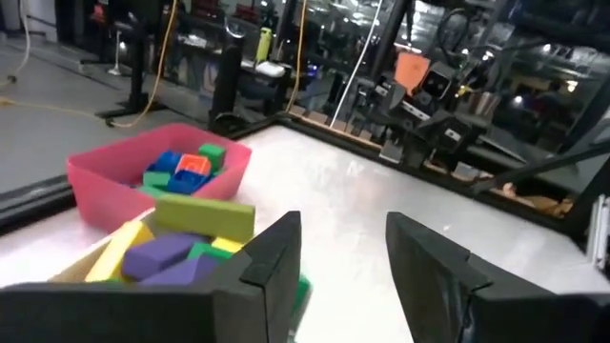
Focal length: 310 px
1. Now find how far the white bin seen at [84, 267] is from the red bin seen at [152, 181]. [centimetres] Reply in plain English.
The distance of the red bin seen at [152, 181] from the white bin seen at [84, 267] is about 18.8 centimetres.
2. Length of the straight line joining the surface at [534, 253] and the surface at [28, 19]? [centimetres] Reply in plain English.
Measured point to point, the surface at [534, 253] and the surface at [28, 19] are 466.4 centimetres apart.
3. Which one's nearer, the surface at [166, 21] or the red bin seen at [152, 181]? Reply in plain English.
Looking at the surface at [166, 21] and the red bin seen at [152, 181], the camera sits closer to the red bin seen at [152, 181].
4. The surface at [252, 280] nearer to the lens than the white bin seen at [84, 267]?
Yes.
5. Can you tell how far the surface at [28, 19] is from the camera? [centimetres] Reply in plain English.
From where the picture was taken, the surface at [28, 19] is about 324.0 centimetres away.
